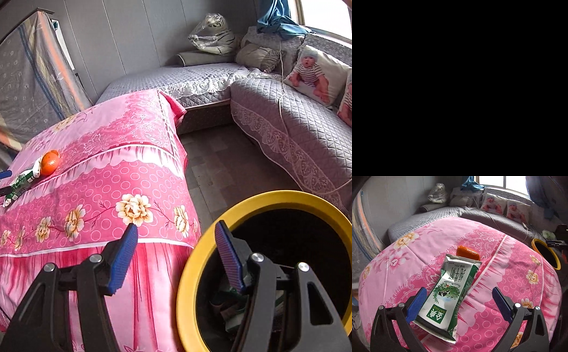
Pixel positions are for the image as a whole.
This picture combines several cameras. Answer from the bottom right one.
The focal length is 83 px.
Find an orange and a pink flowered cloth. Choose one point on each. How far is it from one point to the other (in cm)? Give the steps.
Orange: at (468, 253), depth ≈ 18.2 cm
Pink flowered cloth: at (520, 278), depth ≈ 16.0 cm
Gap across the image ≈ 14.3 cm
Depth gap = 18.2 - 16.0 = 2.2 cm
Straight-line distance = √(gap across the image² + depth gap²) = √(14.3² + 2.2²) = 14.5 cm
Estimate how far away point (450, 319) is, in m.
0.093
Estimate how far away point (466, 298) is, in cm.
14.5
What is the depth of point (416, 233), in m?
0.323
